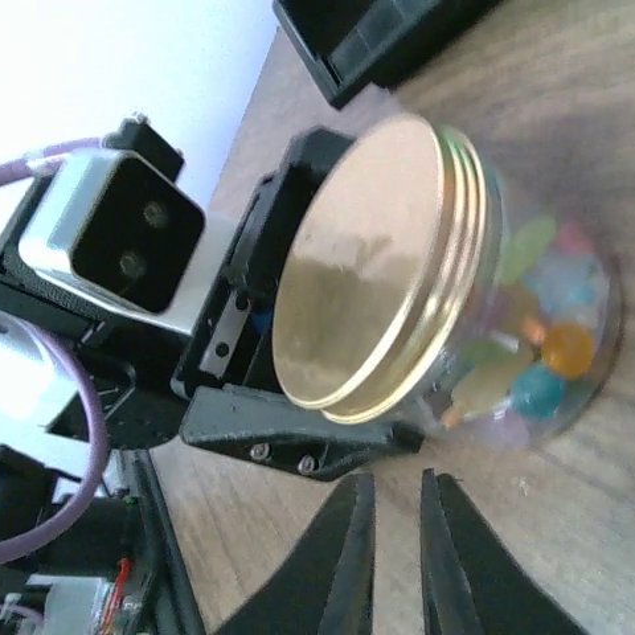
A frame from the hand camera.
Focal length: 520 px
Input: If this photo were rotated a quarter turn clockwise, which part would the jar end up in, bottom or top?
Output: bottom
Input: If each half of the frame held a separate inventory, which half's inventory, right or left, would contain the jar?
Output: right
